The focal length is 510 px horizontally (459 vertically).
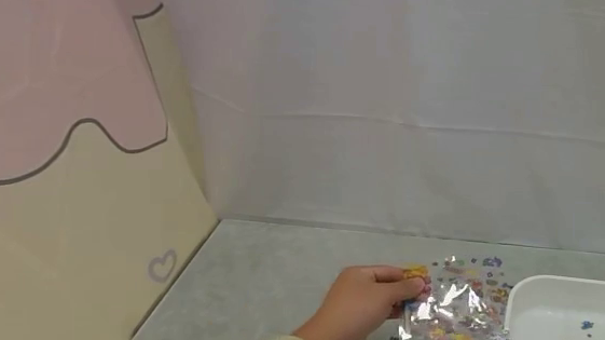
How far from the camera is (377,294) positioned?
0.49 m

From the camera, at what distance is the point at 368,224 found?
77.3 cm

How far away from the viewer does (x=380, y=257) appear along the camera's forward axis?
2.423 feet

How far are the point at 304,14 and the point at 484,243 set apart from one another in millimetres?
410

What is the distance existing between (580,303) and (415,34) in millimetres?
421

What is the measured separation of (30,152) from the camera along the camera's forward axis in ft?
1.91

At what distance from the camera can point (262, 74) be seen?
0.67 meters

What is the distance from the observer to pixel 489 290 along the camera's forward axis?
65.0cm

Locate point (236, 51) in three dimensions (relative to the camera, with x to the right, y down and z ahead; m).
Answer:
(-0.072, -0.155, 0.671)

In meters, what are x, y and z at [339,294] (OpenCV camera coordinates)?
(0.035, 0.135, 0.505)

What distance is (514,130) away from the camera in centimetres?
58.5

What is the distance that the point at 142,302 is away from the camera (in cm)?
73.5

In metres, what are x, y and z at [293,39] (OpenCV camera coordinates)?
(-0.006, -0.163, 0.625)

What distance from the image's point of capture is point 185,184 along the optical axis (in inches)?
32.27

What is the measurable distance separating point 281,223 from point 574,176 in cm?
46.0
